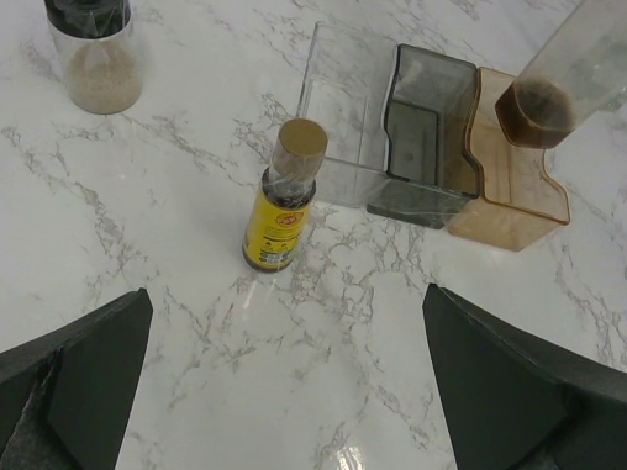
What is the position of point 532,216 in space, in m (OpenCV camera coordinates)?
(0.181, -0.015, 0.407)

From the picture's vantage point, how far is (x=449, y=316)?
0.127 m

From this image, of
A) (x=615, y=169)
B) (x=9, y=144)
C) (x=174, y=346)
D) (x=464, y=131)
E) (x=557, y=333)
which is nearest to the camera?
(x=174, y=346)

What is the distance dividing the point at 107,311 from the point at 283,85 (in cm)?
41.7

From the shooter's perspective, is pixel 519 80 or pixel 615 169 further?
pixel 615 169

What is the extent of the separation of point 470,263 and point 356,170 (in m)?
0.146

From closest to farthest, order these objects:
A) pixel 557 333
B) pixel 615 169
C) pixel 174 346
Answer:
pixel 174 346, pixel 557 333, pixel 615 169

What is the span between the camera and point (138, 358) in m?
0.136

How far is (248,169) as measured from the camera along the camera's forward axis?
440 millimetres

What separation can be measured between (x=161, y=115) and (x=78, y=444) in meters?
0.394

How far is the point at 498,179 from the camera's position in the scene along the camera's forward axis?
42.1cm

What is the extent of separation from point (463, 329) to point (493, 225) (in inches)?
13.27

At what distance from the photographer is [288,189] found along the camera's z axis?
0.296 meters

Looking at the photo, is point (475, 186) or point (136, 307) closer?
point (136, 307)

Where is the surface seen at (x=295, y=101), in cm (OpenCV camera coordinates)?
(-1.9, -13.5, 49.1)

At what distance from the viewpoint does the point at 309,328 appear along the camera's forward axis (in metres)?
0.384

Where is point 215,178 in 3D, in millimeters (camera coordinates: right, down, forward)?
(-88, -51, 428)

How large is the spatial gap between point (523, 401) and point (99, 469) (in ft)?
0.303

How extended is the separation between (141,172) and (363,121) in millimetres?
226

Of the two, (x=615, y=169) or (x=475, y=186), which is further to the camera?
(x=615, y=169)

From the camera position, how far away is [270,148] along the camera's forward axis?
45.7 centimetres

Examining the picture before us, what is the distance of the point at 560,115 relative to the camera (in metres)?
0.386

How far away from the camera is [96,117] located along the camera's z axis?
43.0 centimetres
